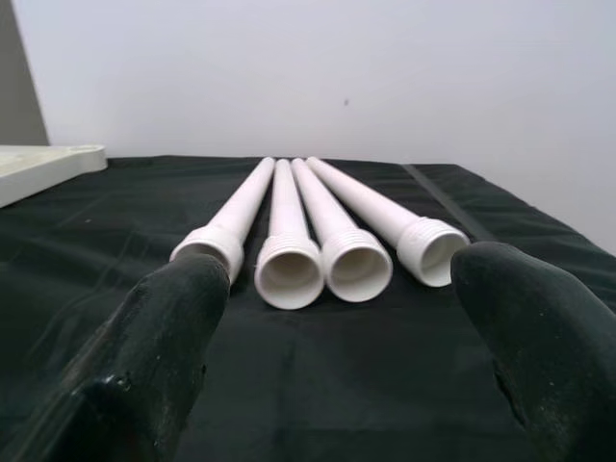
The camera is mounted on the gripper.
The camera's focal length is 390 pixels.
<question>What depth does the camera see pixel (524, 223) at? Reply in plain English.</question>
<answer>It's 0.464 meters away.</answer>
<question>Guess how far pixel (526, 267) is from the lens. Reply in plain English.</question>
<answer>Approximately 0.077 meters.</answer>
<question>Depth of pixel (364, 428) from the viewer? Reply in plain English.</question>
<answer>Roughly 0.202 meters from the viewpoint.</answer>
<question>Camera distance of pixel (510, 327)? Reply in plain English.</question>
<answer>It's roughly 0.077 meters from the lens.</answer>
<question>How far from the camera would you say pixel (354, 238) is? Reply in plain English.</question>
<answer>0.299 meters or so.</answer>
